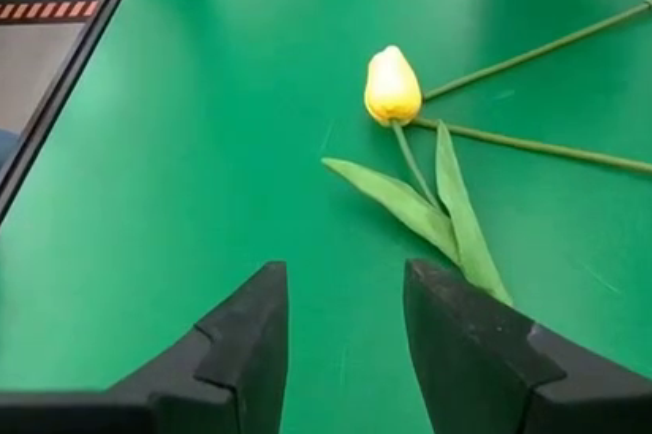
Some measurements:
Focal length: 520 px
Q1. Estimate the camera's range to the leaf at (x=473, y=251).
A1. 0.248m

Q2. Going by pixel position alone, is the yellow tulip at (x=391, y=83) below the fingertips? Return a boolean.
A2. False

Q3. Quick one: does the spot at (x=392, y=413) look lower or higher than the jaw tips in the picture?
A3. Lower

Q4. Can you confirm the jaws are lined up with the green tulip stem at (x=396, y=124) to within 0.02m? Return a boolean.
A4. False

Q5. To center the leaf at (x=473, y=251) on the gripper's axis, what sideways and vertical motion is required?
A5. 0.075m right, 0.055m down

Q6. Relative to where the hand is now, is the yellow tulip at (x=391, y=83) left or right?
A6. Right

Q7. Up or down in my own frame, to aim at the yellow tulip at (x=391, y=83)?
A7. Up

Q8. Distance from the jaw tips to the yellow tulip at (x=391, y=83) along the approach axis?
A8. 0.196m

